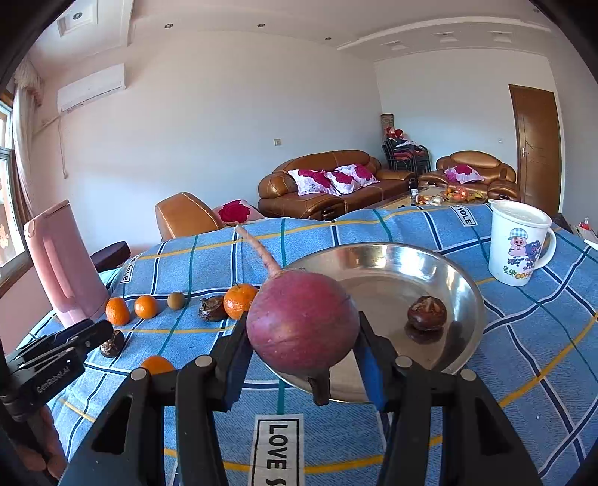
Prompt: Tell me how far into the scene the surface at <404, 111> sits, measured from the camera. Give it in m. Just the number.
Response: 3.35

Prompt: Tell me how far into the scene the surface at <321, 222> sits, measured from the camera. Give it in m. Just the number.
Response: 0.34

Prompt: Measured from the camera, is the surface at <173, 386> farther than the surface at <427, 145>?
Response: no

Prompt: The surface at <330, 132> is further than the surface at <146, 324> by how much? Give it in m. Just the number.
Response: 2.81

Prompt: How far do you reckon the surface at <404, 111> is from the surface at <427, 145>? Give it in m. Just the number.
Response: 0.80

Prompt: Report the depth value at the surface at <411, 91>. Give it in m. Just the number.
Response: 3.04

